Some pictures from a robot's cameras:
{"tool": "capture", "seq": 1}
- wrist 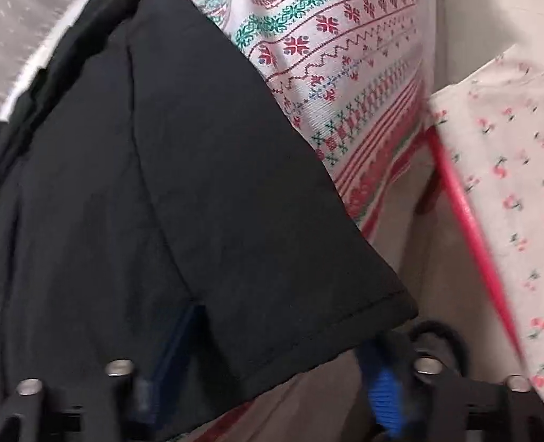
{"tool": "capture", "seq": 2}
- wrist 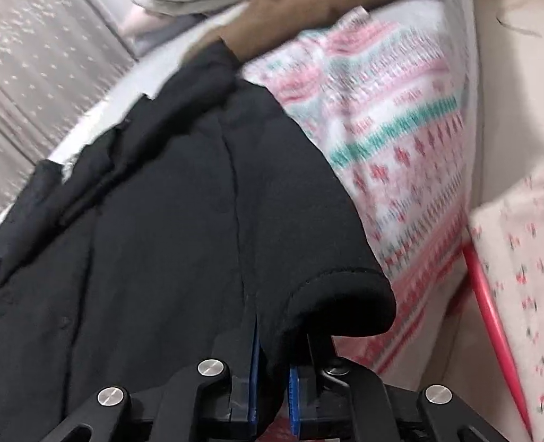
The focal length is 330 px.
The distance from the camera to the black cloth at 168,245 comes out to 0.265 m.
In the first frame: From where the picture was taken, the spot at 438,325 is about 0.447 m away.
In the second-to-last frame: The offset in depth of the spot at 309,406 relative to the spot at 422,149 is -0.080 m.
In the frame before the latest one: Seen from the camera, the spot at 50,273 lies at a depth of 0.170 m.
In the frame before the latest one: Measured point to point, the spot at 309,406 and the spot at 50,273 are 0.189 m apart.
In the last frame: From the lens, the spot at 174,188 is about 0.325 m away.
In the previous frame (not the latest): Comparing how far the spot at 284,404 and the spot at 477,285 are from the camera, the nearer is the spot at 284,404.
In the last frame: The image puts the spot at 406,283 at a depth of 0.208 m.
